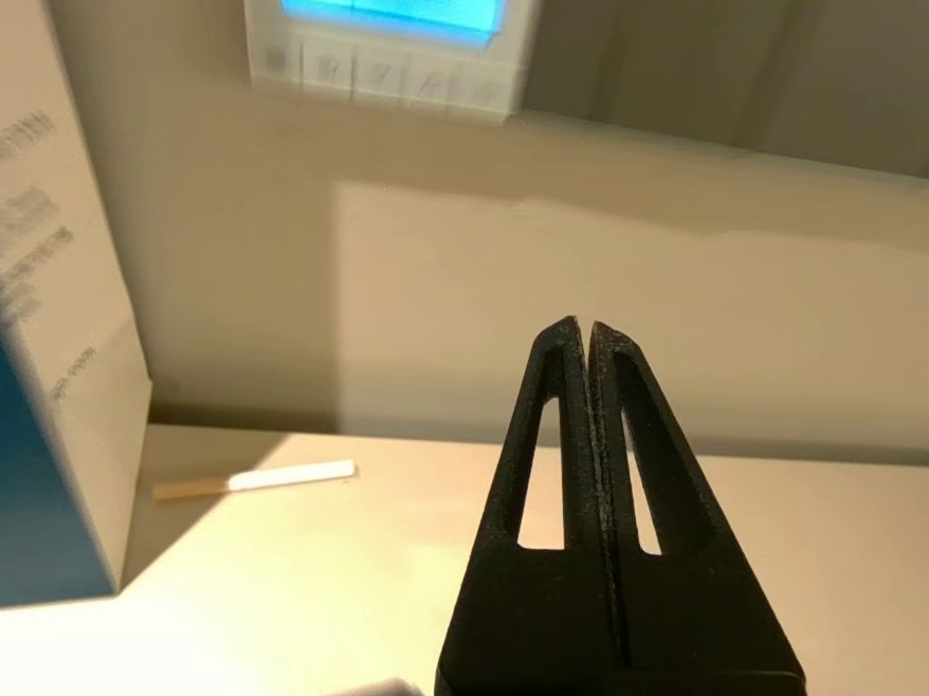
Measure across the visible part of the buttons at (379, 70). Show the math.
True size: about 1.7 cm
Opposite edges: (376, 102), (382, 48)
Apparent size = sqrt((382 - 376)^2 + (102 - 48)^2) = 54 px
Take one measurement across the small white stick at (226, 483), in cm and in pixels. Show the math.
True size: about 8.8 cm
Opposite edges: (152, 493), (355, 467)
Apparent size = sqrt((355 - 152)^2 + (493 - 467)^2) = 205 px
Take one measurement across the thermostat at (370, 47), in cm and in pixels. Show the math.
True size: about 9.0 cm
Opposite edges: (249, 47), (530, 47)
Apparent size = 530 - 249 = 281 px
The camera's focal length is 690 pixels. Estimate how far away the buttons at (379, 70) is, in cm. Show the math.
Depth = focal length * true size / apparent size = 690 * 1.7 / 54 = 21.7 cm
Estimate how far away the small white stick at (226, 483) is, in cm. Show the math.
Depth = focal length * true size / apparent size = 690 * 8.8 / 205 = 29.6 cm
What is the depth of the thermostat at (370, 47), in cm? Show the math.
Depth = focal length * true size / apparent size = 690 * 9.0 / 281 = 22.1 cm
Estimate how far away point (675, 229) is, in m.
0.308
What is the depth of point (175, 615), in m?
0.270
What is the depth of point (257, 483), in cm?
31.5
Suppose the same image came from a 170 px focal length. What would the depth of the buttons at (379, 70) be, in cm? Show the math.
Depth = focal length * true size / apparent size = 170 * 1.7 / 54 = 5.4 cm
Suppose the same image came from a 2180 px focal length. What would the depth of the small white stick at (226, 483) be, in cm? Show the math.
Depth = focal length * true size / apparent size = 2180 * 8.8 / 205 = 93.6 cm
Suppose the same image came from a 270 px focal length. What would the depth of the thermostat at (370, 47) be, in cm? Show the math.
Depth = focal length * true size / apparent size = 270 * 9.0 / 281 = 8.6 cm
